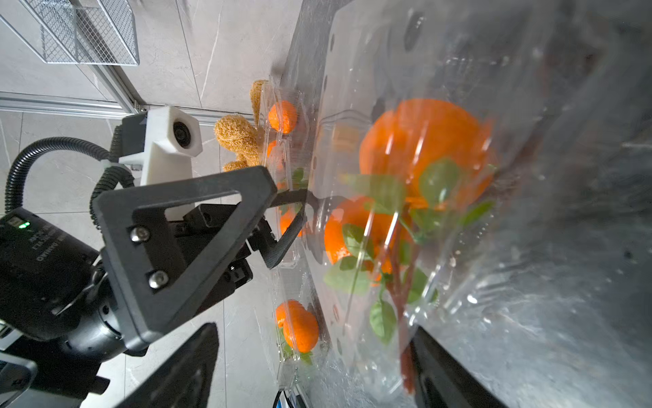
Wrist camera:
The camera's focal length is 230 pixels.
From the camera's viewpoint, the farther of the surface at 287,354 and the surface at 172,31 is the surface at 172,31.
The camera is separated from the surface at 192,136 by 7.0 inches.
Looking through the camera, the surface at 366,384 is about 9.9 inches away.
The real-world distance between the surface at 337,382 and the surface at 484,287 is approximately 11.1 inches.
